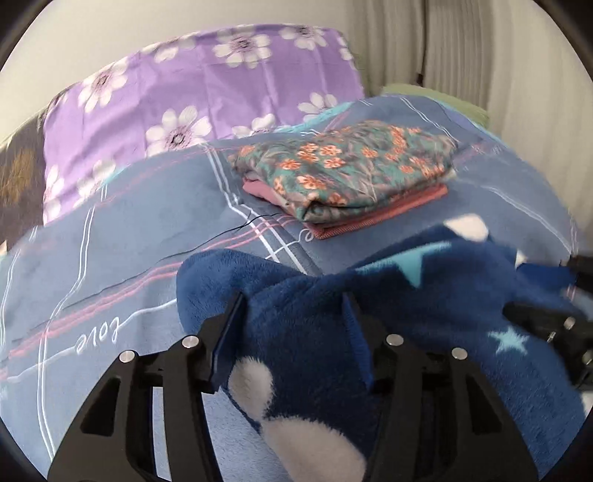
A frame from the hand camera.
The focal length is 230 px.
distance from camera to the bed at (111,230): 12.4 inches
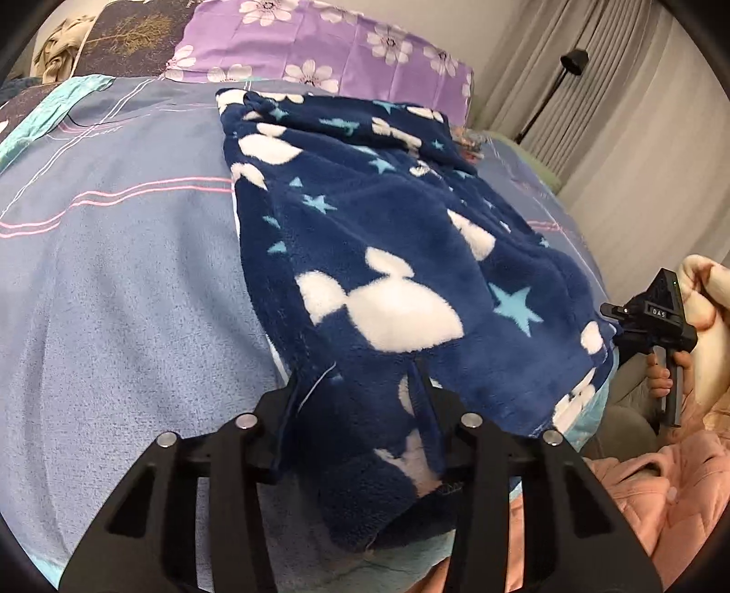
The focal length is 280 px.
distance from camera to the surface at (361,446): 3.9 inches
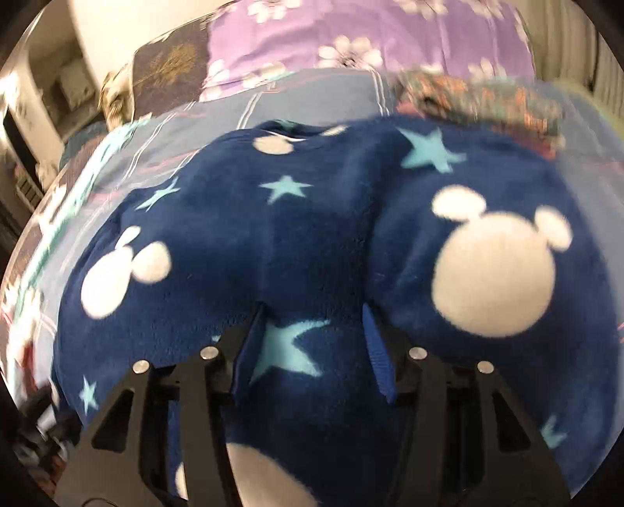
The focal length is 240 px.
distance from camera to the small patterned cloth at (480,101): 7.4 inches
